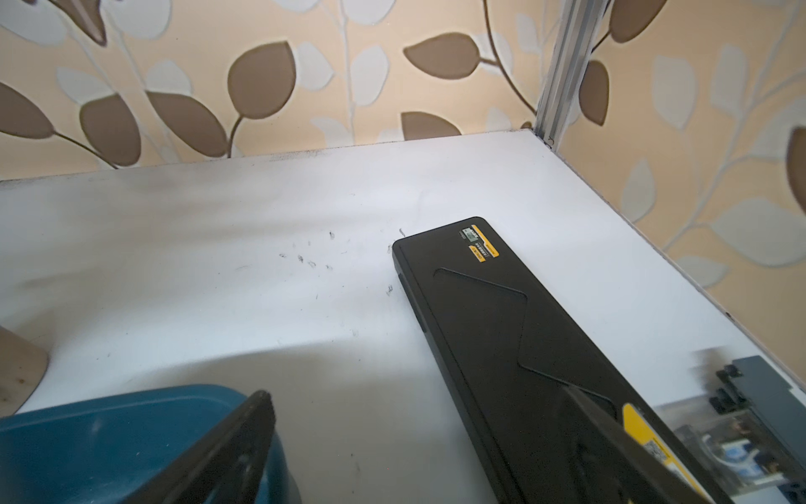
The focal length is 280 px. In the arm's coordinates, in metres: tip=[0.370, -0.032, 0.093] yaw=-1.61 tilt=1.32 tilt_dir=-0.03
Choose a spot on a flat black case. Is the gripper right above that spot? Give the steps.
Flat black case: pixel (502, 326)
Going straight down, the gripper lands at: (416, 478)
Offset right in the image: about 0.059 m
Offset up in the image: about 0.072 m
Image right, in the arm's axes = (cos(yaw), sin(yaw)) = (cos(-1.61), sin(-1.61)) = (-0.039, -0.999)
Image up, in the arm's axes = (-sin(yaw), cos(yaw)) = (0.999, -0.039)
Move = offset right * image right + offset up * image up = 0.059 * (-0.039, -0.999) + 0.072 * (0.999, -0.039) = (0.070, -0.062) m
New position = tip + move = (0.370, -0.032) + (0.070, -0.062) = (0.440, -0.094) m
Distance to move = sqrt(0.070^2 + (-0.062)^2) = 0.094 m
Lined up (within 0.02 m)? 0.094 >= 0.02, so no
